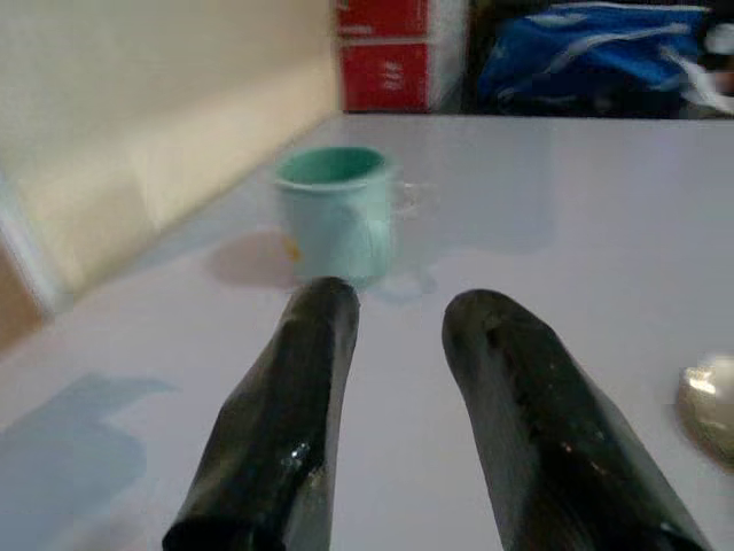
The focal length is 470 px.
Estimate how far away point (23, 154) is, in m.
0.297
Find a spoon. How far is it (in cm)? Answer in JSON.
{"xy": [710, 404], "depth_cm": 21.8}
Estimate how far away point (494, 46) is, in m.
0.754
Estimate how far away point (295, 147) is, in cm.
62.2
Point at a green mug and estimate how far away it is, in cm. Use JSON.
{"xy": [335, 207], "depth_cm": 28.1}
